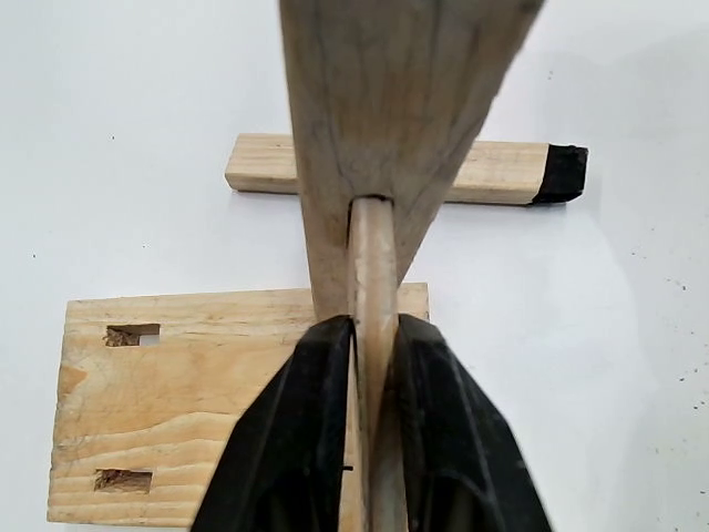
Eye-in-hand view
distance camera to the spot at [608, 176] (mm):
222
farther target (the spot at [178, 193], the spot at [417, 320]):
spot at [178, 193]
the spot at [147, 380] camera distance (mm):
181
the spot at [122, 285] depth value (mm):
232
